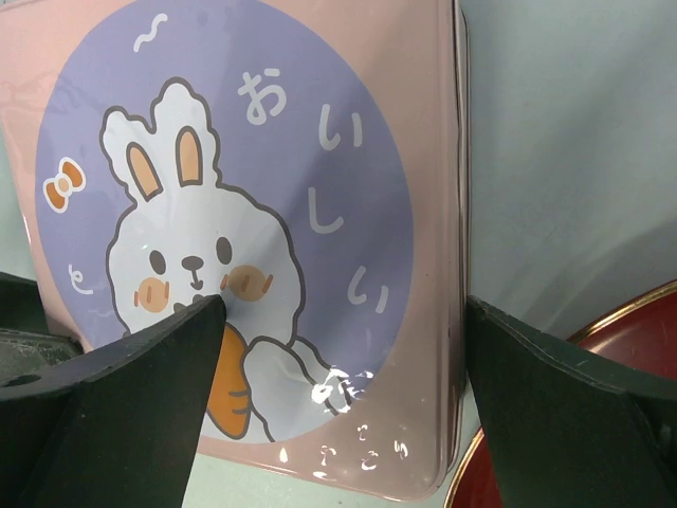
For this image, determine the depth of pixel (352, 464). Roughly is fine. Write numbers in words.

one hundred thirty-nine millimetres

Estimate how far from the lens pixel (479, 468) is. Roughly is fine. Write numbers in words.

one hundred sixty-eight millimetres

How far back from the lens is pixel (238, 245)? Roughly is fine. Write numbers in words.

one hundred forty-one millimetres

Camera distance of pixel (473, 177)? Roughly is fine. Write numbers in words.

one hundred sixty-seven millimetres

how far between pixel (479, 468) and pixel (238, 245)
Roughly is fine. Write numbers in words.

one hundred thirty-two millimetres

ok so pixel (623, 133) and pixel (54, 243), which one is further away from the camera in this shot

pixel (54, 243)

